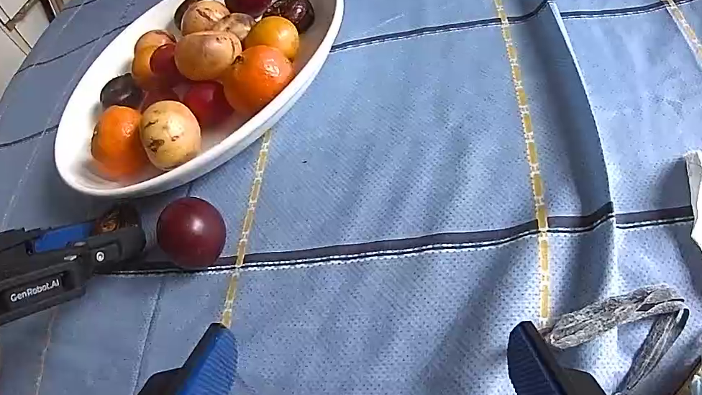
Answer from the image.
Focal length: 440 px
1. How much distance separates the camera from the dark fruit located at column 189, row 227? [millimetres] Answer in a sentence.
In camera coordinates, the dark fruit located at column 189, row 227 has a depth of 215 millimetres.
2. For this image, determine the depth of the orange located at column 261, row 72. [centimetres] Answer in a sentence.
The distance between the lens and the orange located at column 261, row 72 is 24 centimetres.
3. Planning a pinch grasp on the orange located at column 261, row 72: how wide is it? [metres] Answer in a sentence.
The real width of the orange located at column 261, row 72 is roughly 0.04 metres.
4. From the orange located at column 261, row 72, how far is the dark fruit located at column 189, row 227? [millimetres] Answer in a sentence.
From the orange located at column 261, row 72 to the dark fruit located at column 189, row 227 it is 97 millimetres.
